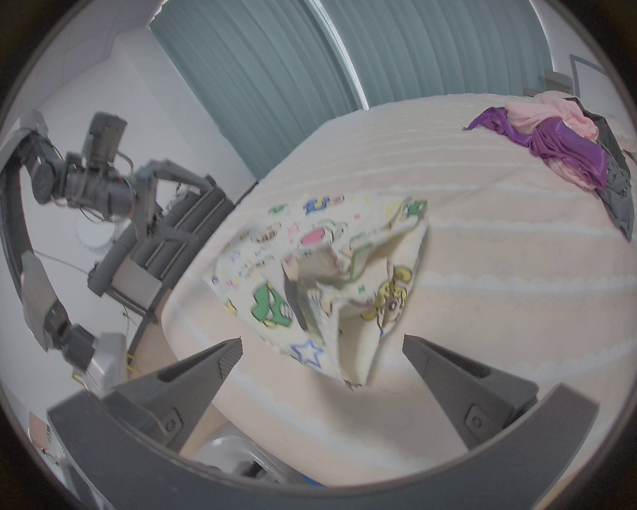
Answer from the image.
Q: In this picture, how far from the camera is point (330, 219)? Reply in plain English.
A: That's 20.8 centimeters.
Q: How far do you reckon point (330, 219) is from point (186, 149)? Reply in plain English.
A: Close to 214.2 centimeters.
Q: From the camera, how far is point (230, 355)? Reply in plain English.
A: Maybe 7.5 centimeters.
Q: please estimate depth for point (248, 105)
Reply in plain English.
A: The depth is 134.4 centimeters.
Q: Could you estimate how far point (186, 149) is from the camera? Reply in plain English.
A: Depth: 137.2 centimeters.
